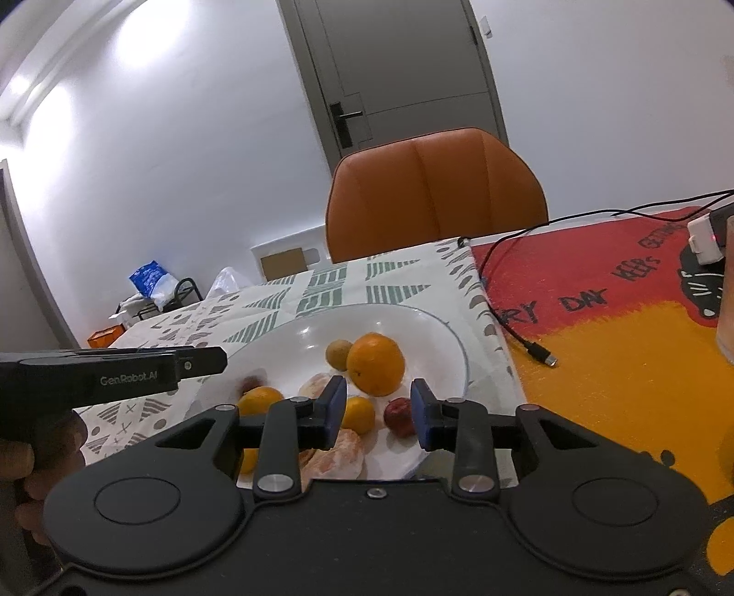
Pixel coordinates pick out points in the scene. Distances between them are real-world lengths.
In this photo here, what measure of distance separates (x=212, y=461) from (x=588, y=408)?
21.8 centimetres

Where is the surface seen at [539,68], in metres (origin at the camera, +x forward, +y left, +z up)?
(0.898, -0.574, 0.829)

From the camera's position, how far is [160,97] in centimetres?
138.4

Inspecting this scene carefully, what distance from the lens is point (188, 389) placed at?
31.8cm

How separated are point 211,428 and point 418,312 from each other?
0.687 ft

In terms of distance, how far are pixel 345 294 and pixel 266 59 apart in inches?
62.98

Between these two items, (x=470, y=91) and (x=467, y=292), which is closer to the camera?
(x=467, y=292)

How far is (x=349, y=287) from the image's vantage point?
43.9 centimetres

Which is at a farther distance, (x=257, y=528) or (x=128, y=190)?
(x=128, y=190)

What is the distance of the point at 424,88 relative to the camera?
140.2 centimetres

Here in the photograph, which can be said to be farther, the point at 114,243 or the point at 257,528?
the point at 114,243

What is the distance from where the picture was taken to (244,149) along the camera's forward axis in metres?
1.558

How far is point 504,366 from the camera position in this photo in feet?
0.709

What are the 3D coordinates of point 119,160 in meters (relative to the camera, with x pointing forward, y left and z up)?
(1.534, 1.597, 0.882)

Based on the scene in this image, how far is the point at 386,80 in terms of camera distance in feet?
4.575

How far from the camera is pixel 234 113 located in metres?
1.462

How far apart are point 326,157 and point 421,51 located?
0.723 m
